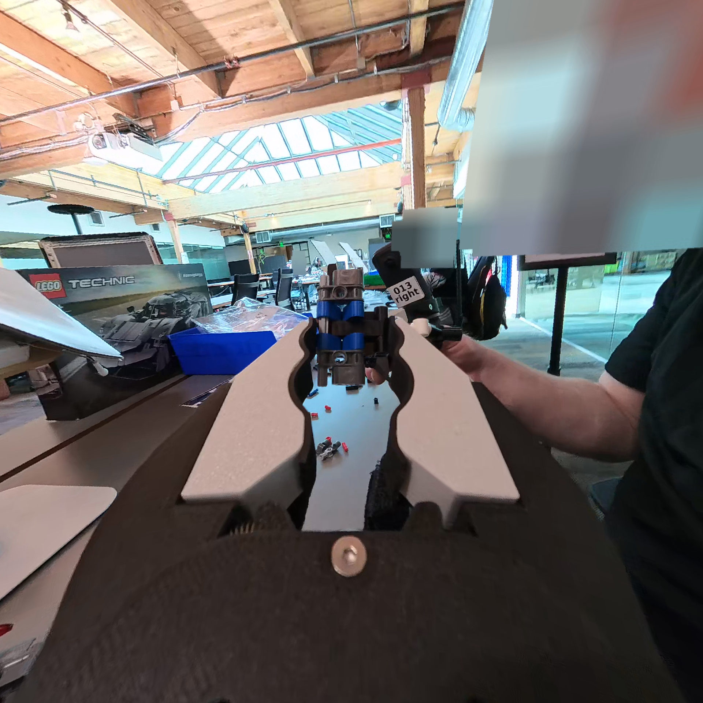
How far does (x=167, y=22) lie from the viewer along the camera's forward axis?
2932 millimetres

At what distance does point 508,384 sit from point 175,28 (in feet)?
15.462

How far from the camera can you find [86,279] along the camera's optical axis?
1.762ft

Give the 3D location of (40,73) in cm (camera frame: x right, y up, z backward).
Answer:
(-352.5, 315.1, -334.7)

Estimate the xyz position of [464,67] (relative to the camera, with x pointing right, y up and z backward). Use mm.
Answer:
(1065, 2665, -2772)

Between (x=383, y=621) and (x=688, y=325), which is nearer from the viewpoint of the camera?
(x=383, y=621)

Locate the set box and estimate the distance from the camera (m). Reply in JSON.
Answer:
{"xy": [121, 304], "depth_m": 0.593}

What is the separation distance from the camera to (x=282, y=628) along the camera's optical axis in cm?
4.2

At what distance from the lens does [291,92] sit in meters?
3.620

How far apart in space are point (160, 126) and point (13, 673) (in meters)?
5.647

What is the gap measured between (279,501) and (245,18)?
4.619m

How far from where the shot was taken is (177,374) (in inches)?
28.45

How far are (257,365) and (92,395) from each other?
24.95 inches

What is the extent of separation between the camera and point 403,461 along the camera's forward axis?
0.069 meters

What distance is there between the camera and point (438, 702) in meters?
0.036

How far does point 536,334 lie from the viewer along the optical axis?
11.052 ft

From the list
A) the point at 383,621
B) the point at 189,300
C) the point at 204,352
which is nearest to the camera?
the point at 383,621

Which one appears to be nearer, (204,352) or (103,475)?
(103,475)
